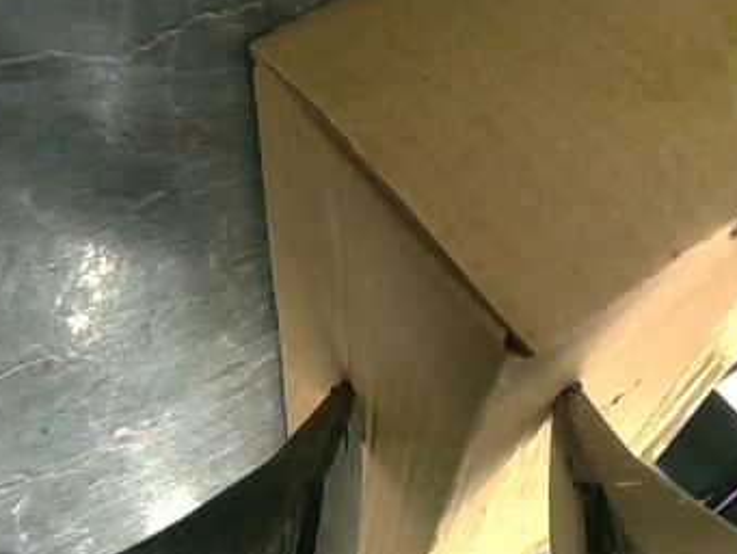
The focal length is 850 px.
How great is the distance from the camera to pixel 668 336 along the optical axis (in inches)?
4.59

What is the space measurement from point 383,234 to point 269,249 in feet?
0.154

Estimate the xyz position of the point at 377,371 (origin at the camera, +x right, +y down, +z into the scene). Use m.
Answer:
(0.001, 0.013, 0.118)

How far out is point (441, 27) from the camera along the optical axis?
101 millimetres

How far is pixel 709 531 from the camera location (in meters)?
0.079

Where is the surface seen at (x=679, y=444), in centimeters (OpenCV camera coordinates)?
(19.0, 10.2, 49.8)

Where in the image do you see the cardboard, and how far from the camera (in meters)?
[625, 98], 0.095 meters

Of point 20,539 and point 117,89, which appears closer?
point 117,89

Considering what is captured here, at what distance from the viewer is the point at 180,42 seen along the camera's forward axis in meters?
0.096

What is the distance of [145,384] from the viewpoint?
0.145m

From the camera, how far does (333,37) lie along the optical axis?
0.100 metres

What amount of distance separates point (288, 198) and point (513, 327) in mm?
46

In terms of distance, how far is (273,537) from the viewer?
8.4 cm

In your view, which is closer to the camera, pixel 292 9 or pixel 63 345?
pixel 292 9

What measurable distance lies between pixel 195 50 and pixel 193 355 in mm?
64

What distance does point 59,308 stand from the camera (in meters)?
0.117

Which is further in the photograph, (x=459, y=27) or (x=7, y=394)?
(x=7, y=394)
